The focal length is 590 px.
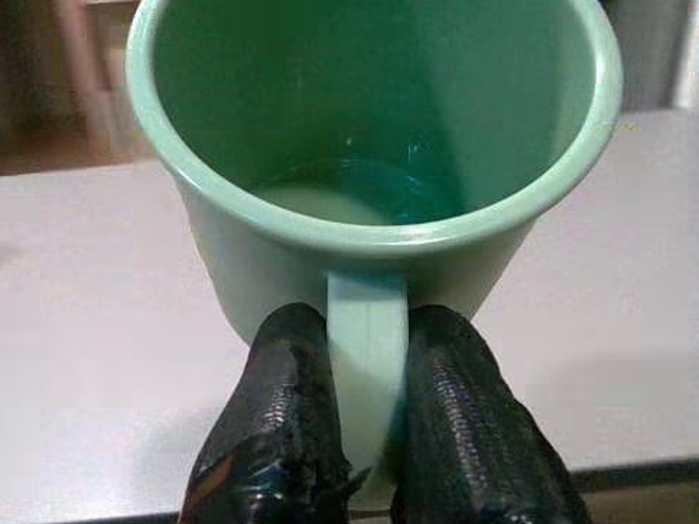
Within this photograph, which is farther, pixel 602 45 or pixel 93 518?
pixel 93 518

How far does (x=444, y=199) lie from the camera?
0.166m

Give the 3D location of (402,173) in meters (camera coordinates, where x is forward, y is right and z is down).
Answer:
(0.172, 0.015, -0.025)

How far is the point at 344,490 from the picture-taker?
6.3 centimetres

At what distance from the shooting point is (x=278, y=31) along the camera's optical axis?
0.131 meters

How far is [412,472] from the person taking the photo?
0.228 feet

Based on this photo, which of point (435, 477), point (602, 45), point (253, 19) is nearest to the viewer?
point (435, 477)

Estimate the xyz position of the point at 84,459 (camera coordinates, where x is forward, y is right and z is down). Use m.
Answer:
(0.272, -0.127, 0.095)

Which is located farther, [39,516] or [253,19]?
[39,516]

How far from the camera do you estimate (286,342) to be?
2.98 inches

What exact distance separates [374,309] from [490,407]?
22 mm

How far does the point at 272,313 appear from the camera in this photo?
0.087 metres

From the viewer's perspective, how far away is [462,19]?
0.126 metres

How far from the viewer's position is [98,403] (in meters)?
0.311

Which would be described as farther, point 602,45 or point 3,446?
point 3,446

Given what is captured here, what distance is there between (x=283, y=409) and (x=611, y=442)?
246 mm

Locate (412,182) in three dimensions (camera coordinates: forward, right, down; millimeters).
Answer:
(171, 18, -23)

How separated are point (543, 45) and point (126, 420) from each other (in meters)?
0.269

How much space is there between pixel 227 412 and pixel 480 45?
97 mm

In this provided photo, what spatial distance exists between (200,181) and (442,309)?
39mm

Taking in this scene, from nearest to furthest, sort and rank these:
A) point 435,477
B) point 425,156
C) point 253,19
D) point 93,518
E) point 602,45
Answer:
point 435,477 < point 602,45 < point 253,19 < point 425,156 < point 93,518

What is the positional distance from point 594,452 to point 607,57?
0.701 feet

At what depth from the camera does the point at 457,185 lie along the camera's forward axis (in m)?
0.159
